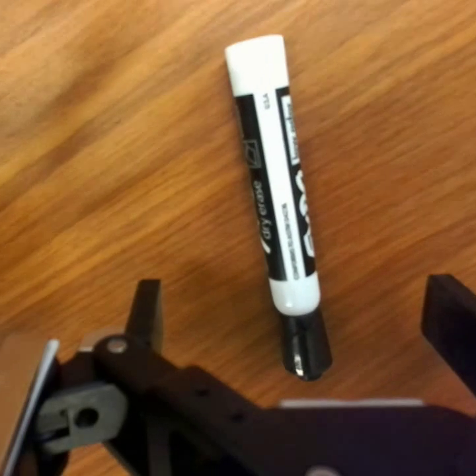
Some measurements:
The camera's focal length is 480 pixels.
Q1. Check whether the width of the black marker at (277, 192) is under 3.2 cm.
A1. Yes

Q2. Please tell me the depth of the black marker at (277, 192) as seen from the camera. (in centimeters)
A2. 16.9

